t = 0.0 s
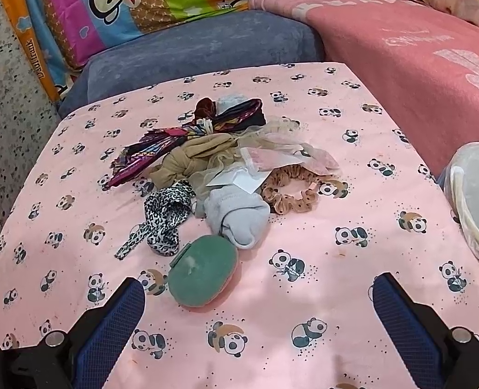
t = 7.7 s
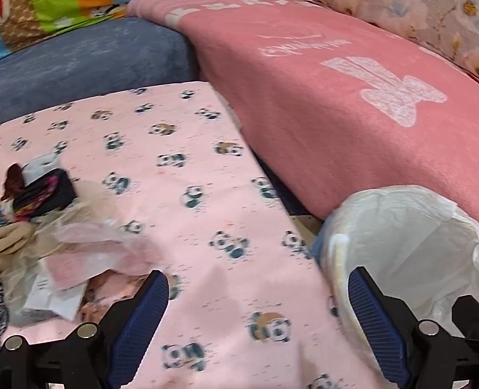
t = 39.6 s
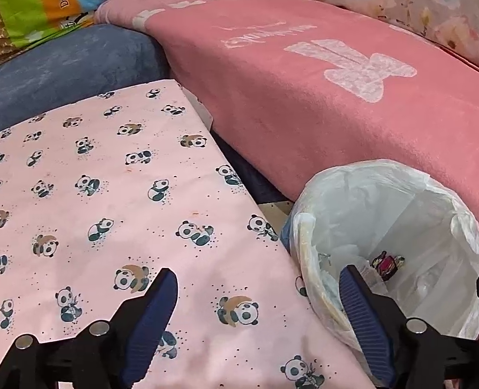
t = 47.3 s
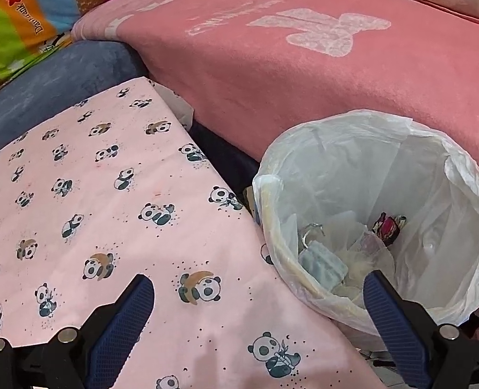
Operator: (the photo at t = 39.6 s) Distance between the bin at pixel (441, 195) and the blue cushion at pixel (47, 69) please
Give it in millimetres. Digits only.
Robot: 904
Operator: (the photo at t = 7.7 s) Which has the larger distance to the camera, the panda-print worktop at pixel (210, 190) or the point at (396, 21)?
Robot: point at (396, 21)
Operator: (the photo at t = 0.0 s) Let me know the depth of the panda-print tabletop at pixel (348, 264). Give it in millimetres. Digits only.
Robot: 263
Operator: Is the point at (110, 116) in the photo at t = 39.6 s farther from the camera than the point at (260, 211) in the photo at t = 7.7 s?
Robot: Yes
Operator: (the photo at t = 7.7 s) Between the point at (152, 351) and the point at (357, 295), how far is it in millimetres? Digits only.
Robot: 181
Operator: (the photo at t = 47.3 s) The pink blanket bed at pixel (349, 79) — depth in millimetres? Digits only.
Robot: 342
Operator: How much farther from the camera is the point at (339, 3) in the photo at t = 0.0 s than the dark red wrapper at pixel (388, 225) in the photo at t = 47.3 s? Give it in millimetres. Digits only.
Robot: 385
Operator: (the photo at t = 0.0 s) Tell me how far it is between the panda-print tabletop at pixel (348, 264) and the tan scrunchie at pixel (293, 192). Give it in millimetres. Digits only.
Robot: 110
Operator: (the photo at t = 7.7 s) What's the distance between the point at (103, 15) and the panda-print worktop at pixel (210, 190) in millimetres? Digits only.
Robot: 944
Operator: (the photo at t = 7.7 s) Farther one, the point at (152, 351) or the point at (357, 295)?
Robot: point at (152, 351)
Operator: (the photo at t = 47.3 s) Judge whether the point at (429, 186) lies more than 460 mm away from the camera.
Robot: No
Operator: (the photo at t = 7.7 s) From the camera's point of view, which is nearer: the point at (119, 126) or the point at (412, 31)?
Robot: point at (119, 126)
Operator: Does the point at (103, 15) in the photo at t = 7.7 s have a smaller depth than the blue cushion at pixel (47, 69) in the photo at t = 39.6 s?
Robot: No
